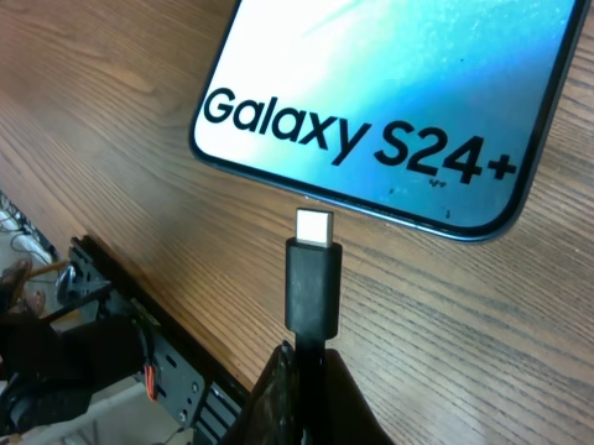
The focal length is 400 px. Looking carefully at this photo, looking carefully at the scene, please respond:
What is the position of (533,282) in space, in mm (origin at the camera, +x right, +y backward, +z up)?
(140, -229, -35)

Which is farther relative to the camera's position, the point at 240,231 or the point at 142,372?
the point at 142,372

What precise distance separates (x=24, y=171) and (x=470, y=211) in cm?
65.5

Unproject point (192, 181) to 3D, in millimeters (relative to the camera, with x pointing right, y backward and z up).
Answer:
(-97, -382, 39)

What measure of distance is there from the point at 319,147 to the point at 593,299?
0.707 ft

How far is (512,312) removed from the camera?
9.35 inches

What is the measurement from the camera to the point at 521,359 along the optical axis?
0.781 ft

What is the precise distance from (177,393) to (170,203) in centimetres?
18.3

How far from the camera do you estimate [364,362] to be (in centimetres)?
30.1

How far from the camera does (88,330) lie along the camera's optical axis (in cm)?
37.0

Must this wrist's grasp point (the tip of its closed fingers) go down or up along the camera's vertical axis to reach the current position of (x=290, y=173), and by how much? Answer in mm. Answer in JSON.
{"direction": "up", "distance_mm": 45}

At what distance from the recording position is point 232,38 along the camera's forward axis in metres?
0.094

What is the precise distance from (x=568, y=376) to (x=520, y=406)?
3.6cm

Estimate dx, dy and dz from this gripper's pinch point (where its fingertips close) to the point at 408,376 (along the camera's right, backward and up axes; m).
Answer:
(0.075, -0.187, -0.075)

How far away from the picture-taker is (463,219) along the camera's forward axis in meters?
0.068

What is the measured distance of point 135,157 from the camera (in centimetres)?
42.7

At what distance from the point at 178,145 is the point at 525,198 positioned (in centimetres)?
36.1

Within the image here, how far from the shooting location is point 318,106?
83mm

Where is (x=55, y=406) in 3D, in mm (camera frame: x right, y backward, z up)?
(-177, -302, -135)

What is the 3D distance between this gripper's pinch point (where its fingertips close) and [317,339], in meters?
0.012

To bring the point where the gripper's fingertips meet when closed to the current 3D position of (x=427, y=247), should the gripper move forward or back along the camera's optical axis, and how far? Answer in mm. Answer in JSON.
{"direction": "forward", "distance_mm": 168}

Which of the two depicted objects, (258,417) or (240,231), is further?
(240,231)

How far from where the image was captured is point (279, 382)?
7.4 centimetres

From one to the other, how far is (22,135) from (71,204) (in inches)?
5.64

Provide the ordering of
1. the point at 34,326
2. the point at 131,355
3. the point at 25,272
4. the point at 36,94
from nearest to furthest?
the point at 34,326 < the point at 131,355 < the point at 36,94 < the point at 25,272

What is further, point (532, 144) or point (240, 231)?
point (240, 231)

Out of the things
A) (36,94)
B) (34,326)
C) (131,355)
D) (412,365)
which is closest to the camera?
(412,365)
